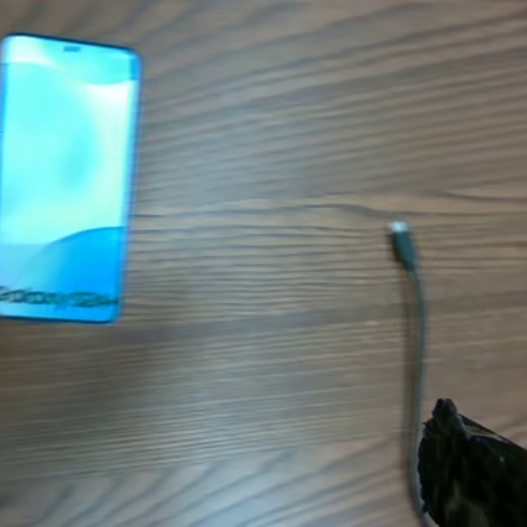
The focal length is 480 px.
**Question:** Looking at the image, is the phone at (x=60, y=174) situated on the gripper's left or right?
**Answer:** Left.

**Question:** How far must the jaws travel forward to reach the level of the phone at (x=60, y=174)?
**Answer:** About 19.1 centimeters.

